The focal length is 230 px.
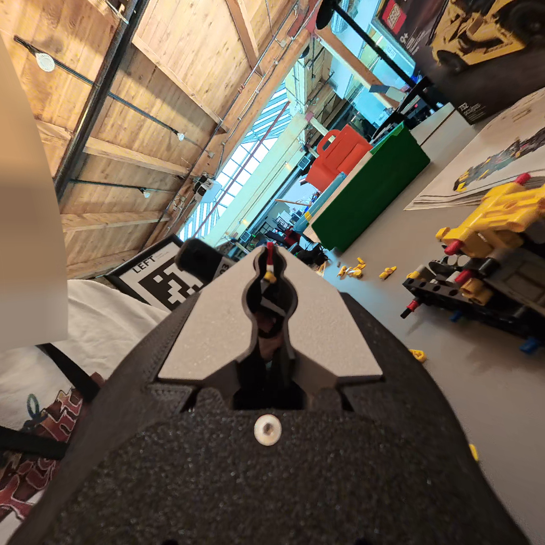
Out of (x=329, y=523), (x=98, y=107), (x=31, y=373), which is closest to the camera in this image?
(x=329, y=523)

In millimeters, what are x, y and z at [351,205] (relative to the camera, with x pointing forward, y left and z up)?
(509, -176, 150)

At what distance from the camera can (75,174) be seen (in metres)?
3.039

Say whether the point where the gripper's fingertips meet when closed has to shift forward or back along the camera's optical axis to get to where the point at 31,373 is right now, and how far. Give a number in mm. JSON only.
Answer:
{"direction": "forward", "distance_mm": 75}

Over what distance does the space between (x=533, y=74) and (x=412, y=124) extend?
137.0cm

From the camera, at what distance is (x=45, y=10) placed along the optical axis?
1847mm

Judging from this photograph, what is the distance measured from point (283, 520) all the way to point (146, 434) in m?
0.031

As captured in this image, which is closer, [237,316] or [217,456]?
[217,456]

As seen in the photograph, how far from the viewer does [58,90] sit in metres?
2.276

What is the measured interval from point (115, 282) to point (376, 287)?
2.145 ft

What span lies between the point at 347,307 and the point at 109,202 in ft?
16.042

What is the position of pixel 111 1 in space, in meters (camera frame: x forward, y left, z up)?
(2.000, 1.404, 2.370)

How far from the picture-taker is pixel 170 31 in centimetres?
276.9

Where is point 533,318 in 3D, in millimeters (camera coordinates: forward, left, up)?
(112, -128, -23)

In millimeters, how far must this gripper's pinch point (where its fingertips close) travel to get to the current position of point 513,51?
446

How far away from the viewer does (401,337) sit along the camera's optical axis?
204mm

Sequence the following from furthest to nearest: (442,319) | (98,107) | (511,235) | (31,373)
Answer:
1. (98,107)
2. (31,373)
3. (442,319)
4. (511,235)

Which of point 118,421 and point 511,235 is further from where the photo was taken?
point 511,235

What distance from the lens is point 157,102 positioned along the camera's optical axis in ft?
10.838

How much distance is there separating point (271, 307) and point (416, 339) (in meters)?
0.123

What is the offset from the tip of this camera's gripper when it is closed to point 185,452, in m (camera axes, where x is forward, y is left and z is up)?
(-0.106, 0.017, -0.052)

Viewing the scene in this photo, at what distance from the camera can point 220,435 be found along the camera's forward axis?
4.9cm

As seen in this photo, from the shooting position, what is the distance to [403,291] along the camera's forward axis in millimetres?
249

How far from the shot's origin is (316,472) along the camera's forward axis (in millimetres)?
44

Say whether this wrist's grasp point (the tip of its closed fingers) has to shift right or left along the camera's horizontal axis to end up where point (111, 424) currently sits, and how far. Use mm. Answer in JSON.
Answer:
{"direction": "left", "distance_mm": 37}

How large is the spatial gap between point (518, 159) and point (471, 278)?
7.99 inches

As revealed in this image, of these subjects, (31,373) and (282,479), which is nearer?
(282,479)
